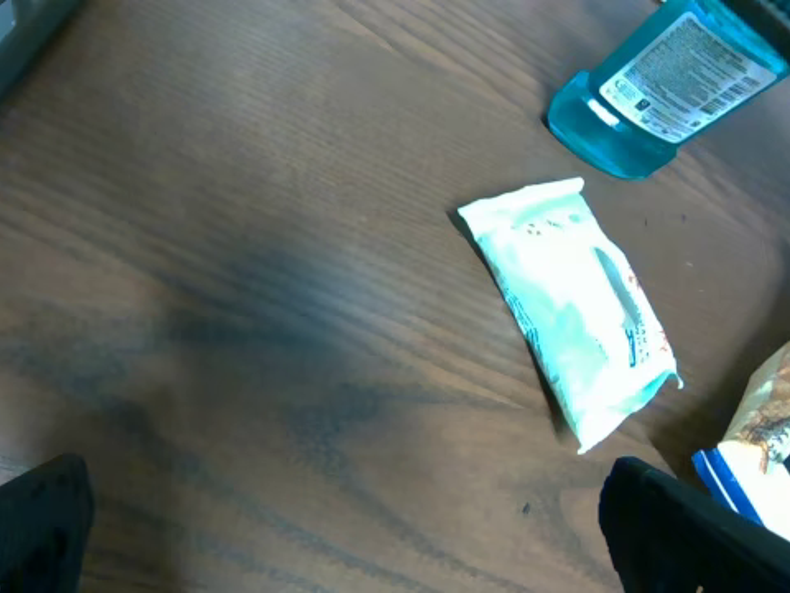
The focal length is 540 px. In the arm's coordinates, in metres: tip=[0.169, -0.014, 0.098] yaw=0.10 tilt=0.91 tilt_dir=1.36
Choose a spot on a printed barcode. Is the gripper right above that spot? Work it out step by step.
Printed barcode: pixel (743, 88)
Spot straight below the gripper: (229, 503)
Gap right in the image ≈ 0.215 m
Gap up in the image ≈ 0.187 m
Image right, in the arm's axes = (cos(yaw), sin(yaw)) = (cos(0.10), sin(0.10)) = (0.995, 0.100)
Image up, in the arm's axes = (-sin(yaw), cos(yaw)) = (-0.100, 0.995)
Move = gap right · image right + gap up · image up = 0.215 · (0.995, 0.100) + 0.187 · (-0.100, 0.995) = (0.195, 0.208) m
New position = tip + move = (0.169, -0.014) + (0.195, 0.208) = (0.364, 0.194) m
Length of the move = √(0.195² + 0.208²) = 0.285 m
Lined up (within 0.02 m)? 0.285 ≥ 0.02, so no
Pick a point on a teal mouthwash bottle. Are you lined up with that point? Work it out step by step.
Teal mouthwash bottle: pixel (692, 65)
Spot straight below the gripper: (229, 503)
Gap right in the image ≈ 0.192 m
Gap up in the image ≈ 0.199 m
Image right, in the arm's axes = (cos(yaw), sin(yaw)) = (cos(0.10), sin(0.10)) = (0.995, 0.100)
Image up, in the arm's axes = (-sin(yaw), cos(yaw)) = (-0.100, 0.995)
Move = gap right · image right + gap up · image up = 0.192 · (0.995, 0.100) + 0.199 · (-0.100, 0.995) = (0.171, 0.217) m
New position = tip + move = (0.169, -0.014) + (0.171, 0.217) = (0.340, 0.203) m
Length of the move = √(0.171² + 0.217²) = 0.276 m
Lined up (within 0.02 m)? 0.276 ≥ 0.02, so no
